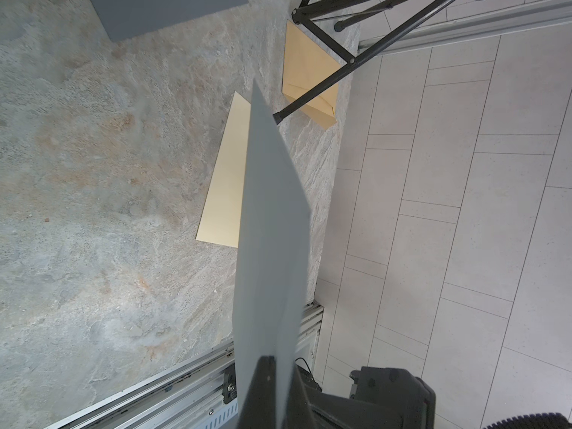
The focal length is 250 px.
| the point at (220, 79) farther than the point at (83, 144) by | 11.5cm |
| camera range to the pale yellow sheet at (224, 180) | 39.3cm |
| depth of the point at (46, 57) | 21.4cm |
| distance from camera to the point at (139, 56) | 27.1cm |
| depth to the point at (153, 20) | 27.6cm |
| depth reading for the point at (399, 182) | 68.7cm |
